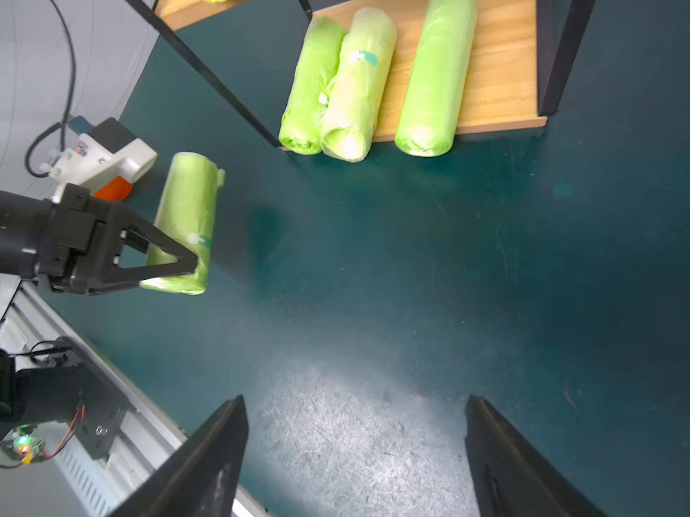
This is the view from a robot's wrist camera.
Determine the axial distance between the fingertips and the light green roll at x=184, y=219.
8.7 in
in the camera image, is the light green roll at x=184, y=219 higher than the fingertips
yes
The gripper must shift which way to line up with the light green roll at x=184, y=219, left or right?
left
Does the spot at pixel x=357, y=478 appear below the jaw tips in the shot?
yes
